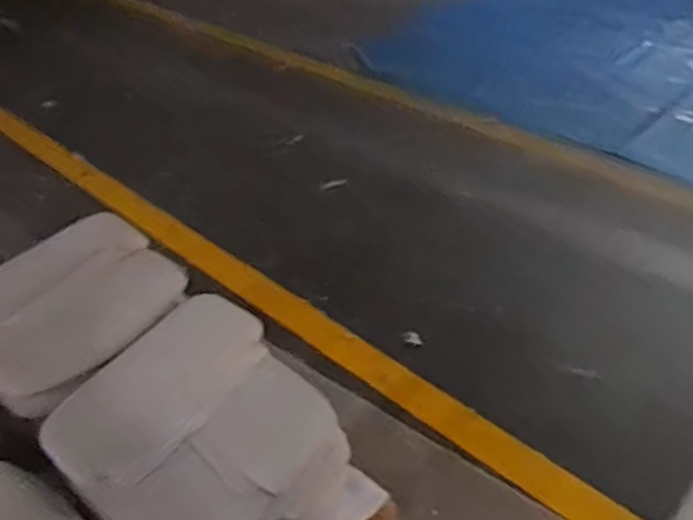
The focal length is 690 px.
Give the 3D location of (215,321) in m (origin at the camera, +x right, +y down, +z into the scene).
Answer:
(-0.276, 0.129, 1.439)

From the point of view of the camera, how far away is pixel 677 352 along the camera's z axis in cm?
190.7

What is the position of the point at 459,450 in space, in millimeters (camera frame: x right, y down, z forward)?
(296, 500, 1826)

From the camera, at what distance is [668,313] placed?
1.916m

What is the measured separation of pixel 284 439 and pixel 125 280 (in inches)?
20.16

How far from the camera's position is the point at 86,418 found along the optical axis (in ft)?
4.233

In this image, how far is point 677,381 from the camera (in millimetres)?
1899

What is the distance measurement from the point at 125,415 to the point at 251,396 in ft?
0.796

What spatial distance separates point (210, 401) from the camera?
1327mm

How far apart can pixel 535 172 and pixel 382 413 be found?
3.496ft

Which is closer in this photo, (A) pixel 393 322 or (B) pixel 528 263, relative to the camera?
(B) pixel 528 263

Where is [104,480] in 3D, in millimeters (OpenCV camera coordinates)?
(-436, 398, 1231)

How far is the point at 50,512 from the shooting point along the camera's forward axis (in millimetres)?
1196

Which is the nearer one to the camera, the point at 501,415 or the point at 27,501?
the point at 27,501

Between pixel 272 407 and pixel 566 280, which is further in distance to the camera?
pixel 566 280

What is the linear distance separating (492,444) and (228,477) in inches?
34.79

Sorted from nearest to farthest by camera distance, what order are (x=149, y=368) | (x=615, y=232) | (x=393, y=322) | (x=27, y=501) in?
(x=27, y=501) → (x=149, y=368) → (x=615, y=232) → (x=393, y=322)

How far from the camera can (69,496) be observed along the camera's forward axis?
1.218m

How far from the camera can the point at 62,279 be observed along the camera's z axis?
1481 mm

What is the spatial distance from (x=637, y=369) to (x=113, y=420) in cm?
140.2

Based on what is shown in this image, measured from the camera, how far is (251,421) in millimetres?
1318

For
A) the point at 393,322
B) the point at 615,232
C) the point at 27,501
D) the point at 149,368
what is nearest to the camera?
the point at 27,501
